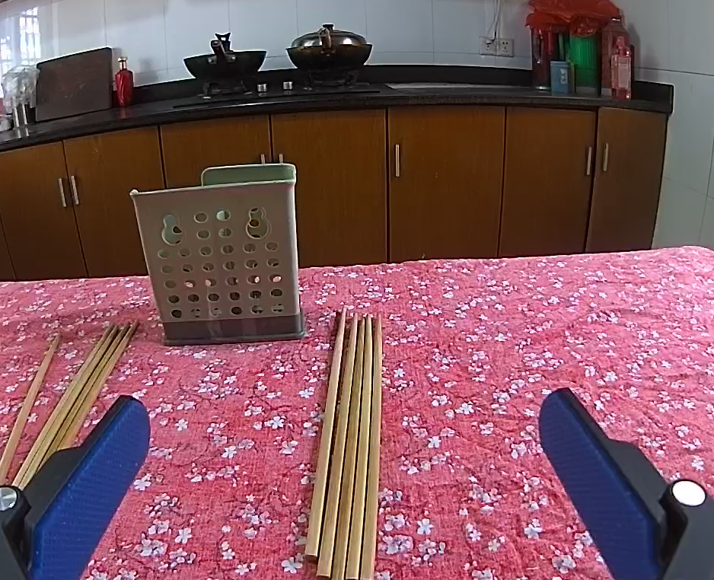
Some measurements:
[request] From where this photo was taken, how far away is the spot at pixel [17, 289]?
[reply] That's 49.9 centimetres.
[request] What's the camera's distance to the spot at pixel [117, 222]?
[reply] About 153.3 centimetres from the camera.
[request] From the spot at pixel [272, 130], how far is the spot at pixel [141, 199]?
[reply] It comes to 120.7 centimetres.
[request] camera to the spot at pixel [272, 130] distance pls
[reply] It's roughly 145.5 centimetres from the lens.
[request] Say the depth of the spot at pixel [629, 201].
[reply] Maybe 167.0 centimetres.
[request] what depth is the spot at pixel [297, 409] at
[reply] Roughly 32.9 centimetres from the viewpoint.
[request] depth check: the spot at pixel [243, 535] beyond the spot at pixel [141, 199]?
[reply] no
